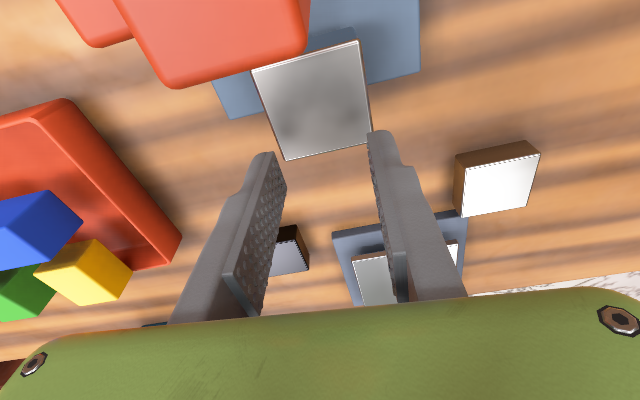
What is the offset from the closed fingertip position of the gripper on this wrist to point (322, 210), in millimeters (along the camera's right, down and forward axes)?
(0, 35, 129)

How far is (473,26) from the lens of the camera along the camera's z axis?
0.581 ft

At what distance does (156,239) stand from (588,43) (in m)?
0.350

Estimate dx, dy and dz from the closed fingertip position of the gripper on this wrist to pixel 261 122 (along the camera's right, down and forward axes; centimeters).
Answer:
(-4.6, -3.3, 7.1)

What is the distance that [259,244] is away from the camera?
99 mm

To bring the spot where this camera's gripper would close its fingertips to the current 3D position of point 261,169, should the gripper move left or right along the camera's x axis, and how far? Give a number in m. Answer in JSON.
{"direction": "left", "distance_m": 0.027}

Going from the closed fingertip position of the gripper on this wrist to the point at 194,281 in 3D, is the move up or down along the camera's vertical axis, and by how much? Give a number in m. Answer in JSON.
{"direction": "down", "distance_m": 0.047}

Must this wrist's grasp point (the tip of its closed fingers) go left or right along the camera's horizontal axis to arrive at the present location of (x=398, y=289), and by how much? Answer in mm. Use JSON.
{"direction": "right", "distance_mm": 19}

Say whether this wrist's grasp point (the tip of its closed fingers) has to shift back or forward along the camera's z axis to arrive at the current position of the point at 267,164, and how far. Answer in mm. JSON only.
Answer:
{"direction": "back", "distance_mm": 22}

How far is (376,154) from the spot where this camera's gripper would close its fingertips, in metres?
0.041

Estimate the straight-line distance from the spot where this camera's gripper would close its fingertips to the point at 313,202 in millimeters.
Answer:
126

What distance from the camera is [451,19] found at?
0.572ft

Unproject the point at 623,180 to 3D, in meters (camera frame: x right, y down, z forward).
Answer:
(0.270, -0.017, 0.256)

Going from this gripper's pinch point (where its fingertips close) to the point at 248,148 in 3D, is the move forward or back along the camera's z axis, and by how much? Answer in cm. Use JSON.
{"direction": "forward", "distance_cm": 8.5}

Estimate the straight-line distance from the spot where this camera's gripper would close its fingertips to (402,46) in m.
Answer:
0.074

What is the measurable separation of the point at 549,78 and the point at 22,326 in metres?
0.668

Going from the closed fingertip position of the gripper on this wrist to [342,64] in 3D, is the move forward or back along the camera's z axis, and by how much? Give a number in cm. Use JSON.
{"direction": "back", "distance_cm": 2.0}

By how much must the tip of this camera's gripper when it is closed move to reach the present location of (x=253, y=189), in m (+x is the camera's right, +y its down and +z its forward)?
(-0.028, 0.021, -0.035)

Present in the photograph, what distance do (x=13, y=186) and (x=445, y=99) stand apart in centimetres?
35.9

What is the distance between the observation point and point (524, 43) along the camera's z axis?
184 millimetres
